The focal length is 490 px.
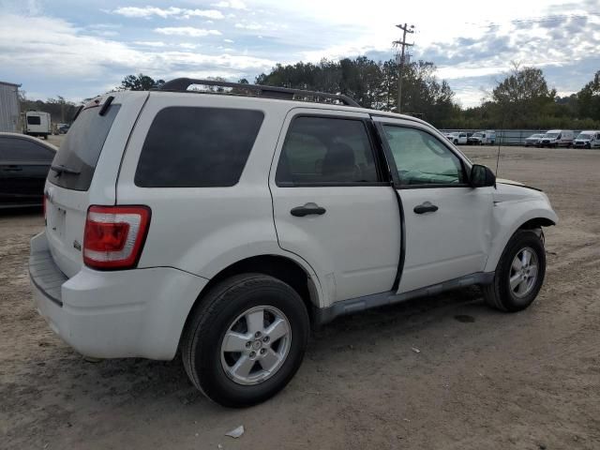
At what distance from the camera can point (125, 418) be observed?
9.67ft

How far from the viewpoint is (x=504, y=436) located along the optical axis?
280 centimetres

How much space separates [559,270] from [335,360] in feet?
12.7

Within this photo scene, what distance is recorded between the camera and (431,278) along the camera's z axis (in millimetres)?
3979

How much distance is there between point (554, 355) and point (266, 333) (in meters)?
2.34

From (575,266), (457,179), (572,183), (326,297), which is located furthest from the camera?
(572,183)

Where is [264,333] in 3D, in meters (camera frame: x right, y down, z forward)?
(-0.21, 0.66, 3.00)

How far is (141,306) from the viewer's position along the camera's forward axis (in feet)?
8.55

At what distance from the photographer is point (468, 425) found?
289 centimetres

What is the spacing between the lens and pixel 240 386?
2.97 metres

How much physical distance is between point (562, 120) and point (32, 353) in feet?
264

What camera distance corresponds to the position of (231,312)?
280 cm

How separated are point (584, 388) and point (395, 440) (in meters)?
1.48

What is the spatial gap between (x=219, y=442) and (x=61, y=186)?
1.81 meters

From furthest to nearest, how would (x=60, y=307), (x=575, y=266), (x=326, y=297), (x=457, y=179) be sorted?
1. (x=575, y=266)
2. (x=457, y=179)
3. (x=326, y=297)
4. (x=60, y=307)

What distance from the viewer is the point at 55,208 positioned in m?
3.20

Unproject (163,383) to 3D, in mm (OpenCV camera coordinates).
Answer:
(-921, 1073, 3342)

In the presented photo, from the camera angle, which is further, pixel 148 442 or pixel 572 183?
pixel 572 183

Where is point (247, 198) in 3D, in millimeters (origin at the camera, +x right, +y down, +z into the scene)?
(-310, -156, 2893)

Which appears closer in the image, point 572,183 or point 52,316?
point 52,316

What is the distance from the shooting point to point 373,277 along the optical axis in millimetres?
3561

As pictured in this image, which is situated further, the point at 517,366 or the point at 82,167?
the point at 517,366

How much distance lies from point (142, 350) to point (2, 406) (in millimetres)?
1120
